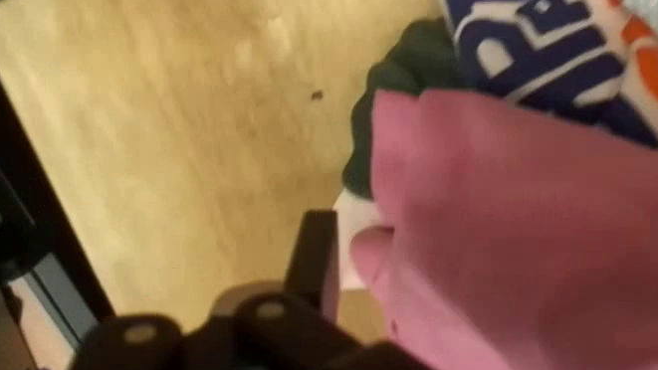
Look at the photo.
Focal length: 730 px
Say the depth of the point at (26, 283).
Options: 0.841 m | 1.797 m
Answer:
0.841 m
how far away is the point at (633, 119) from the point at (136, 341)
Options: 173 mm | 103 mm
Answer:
173 mm
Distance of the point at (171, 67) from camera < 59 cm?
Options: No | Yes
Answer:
Yes
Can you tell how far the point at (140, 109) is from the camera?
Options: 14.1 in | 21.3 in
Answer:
14.1 in
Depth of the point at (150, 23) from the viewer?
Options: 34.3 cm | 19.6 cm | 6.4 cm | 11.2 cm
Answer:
34.3 cm
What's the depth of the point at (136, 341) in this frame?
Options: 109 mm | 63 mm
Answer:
109 mm
